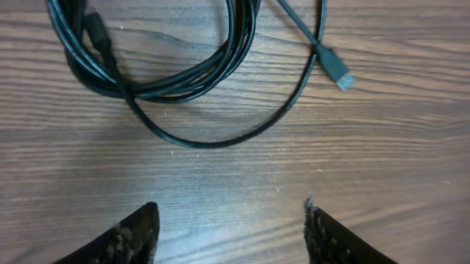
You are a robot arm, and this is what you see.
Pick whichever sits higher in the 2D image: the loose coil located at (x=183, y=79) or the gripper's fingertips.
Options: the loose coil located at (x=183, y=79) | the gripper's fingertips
the loose coil located at (x=183, y=79)
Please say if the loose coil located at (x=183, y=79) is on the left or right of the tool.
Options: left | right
left
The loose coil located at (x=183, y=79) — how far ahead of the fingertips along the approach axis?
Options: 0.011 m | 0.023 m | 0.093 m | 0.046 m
0.093 m
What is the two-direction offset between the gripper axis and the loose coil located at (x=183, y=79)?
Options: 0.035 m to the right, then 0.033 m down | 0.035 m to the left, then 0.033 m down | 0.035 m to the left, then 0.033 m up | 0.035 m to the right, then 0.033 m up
0.035 m to the left, then 0.033 m up
